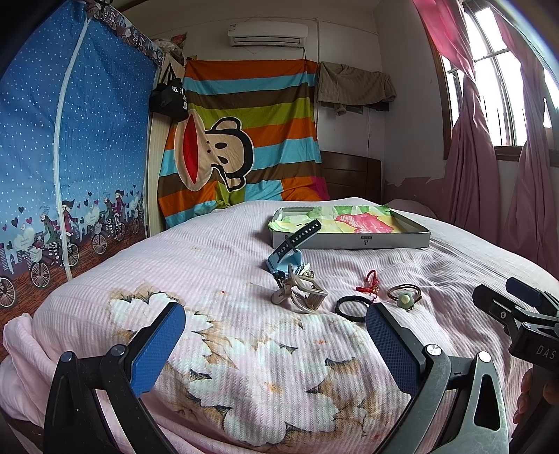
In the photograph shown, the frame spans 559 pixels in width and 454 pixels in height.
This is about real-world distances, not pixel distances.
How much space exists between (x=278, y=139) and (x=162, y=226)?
115.2 cm

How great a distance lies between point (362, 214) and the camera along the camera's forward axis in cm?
58.8

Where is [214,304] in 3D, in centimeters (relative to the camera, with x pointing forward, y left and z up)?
(20.3, 6.2, -6.1)

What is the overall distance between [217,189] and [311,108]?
44.70 inches

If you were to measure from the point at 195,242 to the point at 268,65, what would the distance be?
2032 mm

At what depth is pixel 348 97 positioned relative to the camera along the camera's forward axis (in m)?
1.56

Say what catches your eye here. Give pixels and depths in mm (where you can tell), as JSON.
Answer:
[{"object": "red knotted cord charm", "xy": [369, 282]}, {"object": "black hair tie", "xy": [350, 306]}, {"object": "bed", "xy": [210, 244], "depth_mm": 343}, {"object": "dark strap", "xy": [304, 234], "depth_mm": 298}, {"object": "green bead", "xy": [404, 295], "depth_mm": 237}, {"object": "striped monkey sheet", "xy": [245, 140], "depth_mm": 1619}]

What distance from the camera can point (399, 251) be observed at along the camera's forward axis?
0.36 metres

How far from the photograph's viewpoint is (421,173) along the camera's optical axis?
1.26m

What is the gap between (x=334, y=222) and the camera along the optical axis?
0.57 meters

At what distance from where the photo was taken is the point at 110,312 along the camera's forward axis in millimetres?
127

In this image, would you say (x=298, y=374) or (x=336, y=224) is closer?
(x=298, y=374)

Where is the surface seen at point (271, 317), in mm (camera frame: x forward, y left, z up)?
(202, 4, -72)

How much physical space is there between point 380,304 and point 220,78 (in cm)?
208.9

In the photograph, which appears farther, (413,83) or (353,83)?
(353,83)

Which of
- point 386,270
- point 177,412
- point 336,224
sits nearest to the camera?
point 177,412

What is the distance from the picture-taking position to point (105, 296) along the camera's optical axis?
13.7cm

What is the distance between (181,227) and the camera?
378 mm
